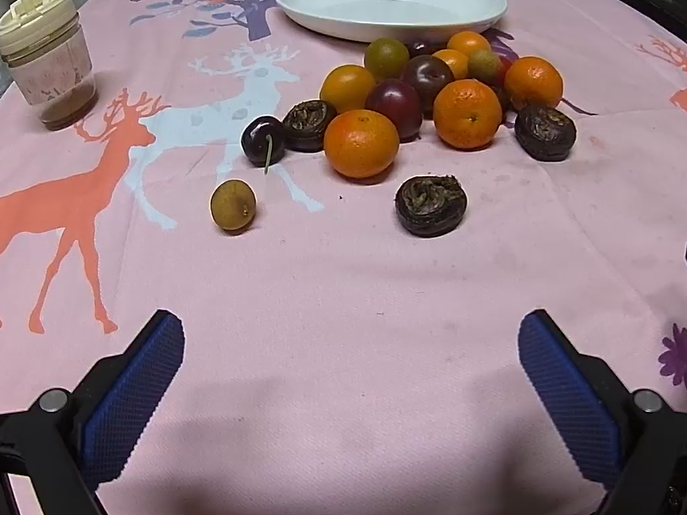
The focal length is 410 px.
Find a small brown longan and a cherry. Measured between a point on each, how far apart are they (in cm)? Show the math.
Small brown longan: at (234, 206), depth ≈ 20.7 cm
Cherry: at (263, 140), depth ≈ 24.3 cm
Difference across the image ≈ 4.0 cm
Depth difference = 24.3 − 20.7 = 3.6 cm
Total distance = √(difference across the image² + depth difference²) = √(4.0² + 3.6²) = 5.4 cm
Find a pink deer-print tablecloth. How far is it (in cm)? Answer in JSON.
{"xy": [356, 296], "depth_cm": 18.4}
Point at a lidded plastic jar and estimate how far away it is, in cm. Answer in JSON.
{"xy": [44, 58], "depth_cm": 25.8}
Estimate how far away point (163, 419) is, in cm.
14.2
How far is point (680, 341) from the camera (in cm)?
13.7
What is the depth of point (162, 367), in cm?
9.3
